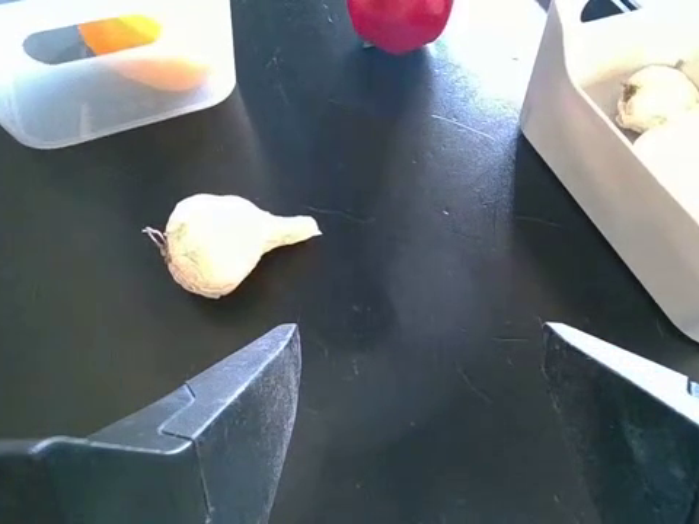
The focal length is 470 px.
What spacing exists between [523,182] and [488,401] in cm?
13.0

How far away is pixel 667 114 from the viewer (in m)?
0.262

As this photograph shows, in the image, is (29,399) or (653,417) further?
(29,399)

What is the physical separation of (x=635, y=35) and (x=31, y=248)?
36.0 centimetres

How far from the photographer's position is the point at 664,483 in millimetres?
63

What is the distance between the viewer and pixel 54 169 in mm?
264

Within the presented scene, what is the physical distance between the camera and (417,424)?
0.200 meters

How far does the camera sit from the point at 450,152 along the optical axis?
0.913 feet

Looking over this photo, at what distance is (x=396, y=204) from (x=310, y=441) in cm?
12.9

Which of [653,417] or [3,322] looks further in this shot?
[3,322]

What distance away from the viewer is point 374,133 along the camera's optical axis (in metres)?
0.284

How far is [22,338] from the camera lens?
8.53 inches

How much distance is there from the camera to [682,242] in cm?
19.0

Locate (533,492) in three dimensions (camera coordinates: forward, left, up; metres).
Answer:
(0.187, -0.076, -0.095)

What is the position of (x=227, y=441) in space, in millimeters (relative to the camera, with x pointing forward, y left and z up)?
(67, 17, -25)

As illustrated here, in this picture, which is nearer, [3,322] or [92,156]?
[3,322]

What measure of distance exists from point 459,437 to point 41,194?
241 millimetres

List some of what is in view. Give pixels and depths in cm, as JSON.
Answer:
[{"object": "loose garlic bulb", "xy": [223, 240], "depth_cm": 20.3}]
